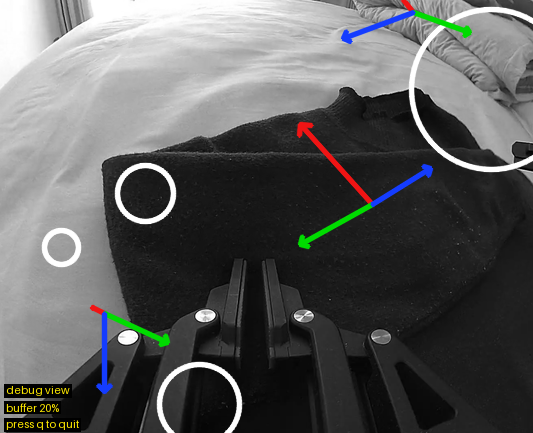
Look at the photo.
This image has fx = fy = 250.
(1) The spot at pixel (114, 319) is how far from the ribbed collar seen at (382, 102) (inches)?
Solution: 13.2 inches
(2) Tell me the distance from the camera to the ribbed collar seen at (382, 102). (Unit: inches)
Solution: 10.2 inches
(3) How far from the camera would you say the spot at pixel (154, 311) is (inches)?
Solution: 4.4 inches
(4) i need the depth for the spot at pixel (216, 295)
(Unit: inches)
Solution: 3.6 inches
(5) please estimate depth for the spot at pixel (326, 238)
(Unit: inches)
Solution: 5.8 inches
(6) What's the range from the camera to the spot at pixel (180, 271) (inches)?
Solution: 4.8 inches
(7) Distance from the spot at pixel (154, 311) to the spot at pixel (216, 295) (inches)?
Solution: 1.7 inches
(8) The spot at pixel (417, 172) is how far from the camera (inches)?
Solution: 7.6 inches
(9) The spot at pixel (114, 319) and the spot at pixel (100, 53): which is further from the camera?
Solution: the spot at pixel (100, 53)
